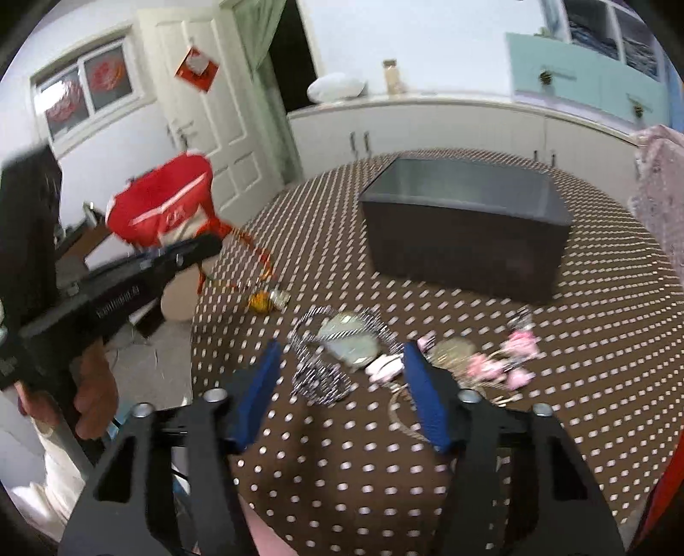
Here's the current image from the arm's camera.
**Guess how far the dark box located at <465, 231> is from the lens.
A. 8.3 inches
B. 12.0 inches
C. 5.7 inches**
C

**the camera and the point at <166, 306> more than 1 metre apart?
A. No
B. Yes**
A

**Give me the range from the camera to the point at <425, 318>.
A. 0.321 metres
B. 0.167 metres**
B

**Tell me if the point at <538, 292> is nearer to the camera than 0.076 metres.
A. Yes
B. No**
B

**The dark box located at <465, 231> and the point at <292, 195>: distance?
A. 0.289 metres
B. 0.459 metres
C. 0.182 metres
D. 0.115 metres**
A

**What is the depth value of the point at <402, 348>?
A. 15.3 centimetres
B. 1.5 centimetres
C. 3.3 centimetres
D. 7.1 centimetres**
A

